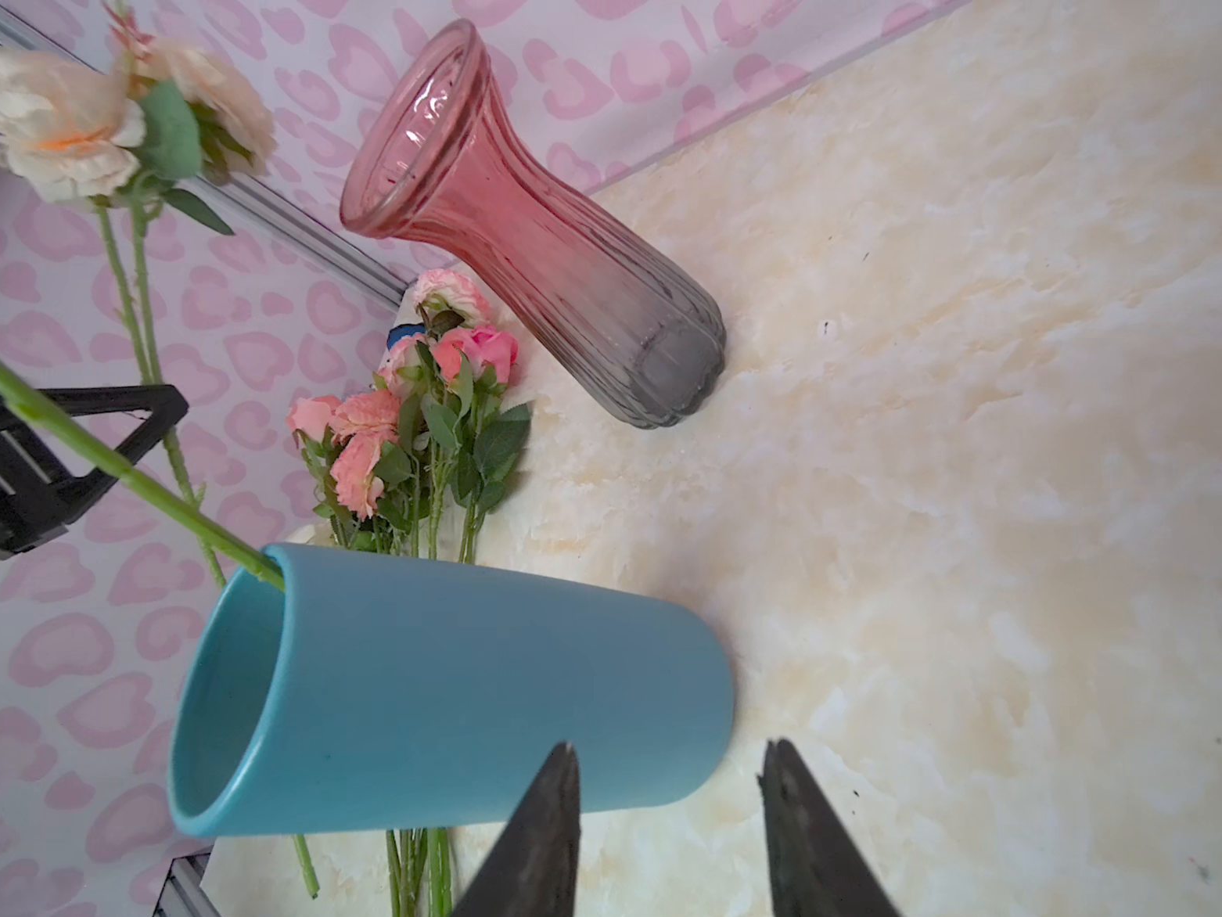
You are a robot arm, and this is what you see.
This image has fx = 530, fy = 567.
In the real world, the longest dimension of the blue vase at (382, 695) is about 217mm.
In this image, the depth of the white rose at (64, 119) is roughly 268mm.
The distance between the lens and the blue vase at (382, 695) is 144mm.
